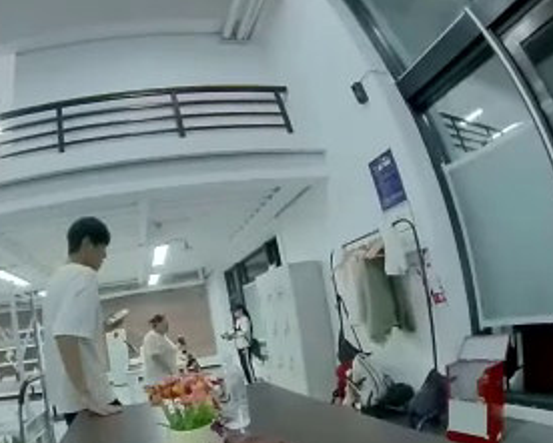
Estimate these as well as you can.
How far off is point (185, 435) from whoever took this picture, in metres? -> 0.467 metres
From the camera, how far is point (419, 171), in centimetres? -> 244.2 centimetres
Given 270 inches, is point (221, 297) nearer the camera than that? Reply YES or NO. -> YES
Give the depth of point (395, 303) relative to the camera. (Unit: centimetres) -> 238.7 centimetres
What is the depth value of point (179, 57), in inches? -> 135.8 inches
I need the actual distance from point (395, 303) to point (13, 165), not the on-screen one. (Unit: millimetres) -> 3322 millimetres
